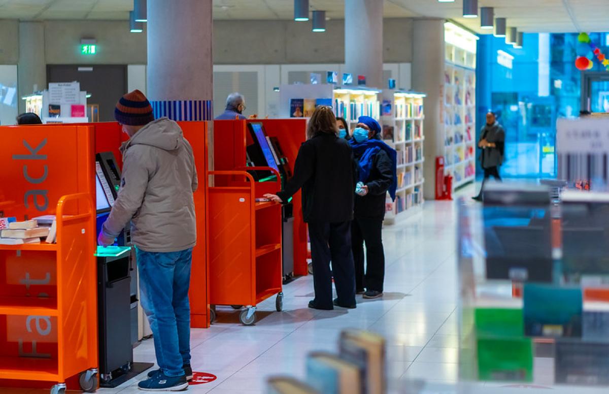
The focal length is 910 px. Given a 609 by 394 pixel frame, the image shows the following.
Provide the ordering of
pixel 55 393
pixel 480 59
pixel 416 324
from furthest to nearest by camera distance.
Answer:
pixel 480 59 > pixel 416 324 > pixel 55 393

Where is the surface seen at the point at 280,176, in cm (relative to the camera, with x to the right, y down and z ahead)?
(-21, -18, 802)

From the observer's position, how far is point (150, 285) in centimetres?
496

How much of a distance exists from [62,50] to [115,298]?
46.4 feet

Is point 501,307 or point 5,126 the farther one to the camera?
point 5,126

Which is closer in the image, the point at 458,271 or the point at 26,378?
the point at 458,271

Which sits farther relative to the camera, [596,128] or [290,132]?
[290,132]

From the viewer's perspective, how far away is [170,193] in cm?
493

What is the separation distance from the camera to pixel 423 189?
17.2m

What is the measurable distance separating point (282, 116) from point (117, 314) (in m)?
6.20

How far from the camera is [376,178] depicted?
7.68 m

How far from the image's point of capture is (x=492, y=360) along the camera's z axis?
90.3 inches

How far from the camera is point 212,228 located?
688 cm

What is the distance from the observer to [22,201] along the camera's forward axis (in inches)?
198

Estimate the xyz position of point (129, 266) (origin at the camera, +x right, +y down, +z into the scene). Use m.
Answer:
(-1.04, 0.41, 5.41)

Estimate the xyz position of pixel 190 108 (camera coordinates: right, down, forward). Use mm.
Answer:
(-912, -709, 7285)

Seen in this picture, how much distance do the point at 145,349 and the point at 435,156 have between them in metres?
12.4

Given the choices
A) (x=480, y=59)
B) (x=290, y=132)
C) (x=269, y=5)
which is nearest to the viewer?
(x=290, y=132)

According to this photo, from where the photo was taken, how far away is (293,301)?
7.73 meters

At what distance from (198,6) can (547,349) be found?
5.52 meters

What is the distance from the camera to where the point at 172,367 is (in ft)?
16.5

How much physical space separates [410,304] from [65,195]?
363 cm

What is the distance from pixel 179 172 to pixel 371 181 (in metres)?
2.94
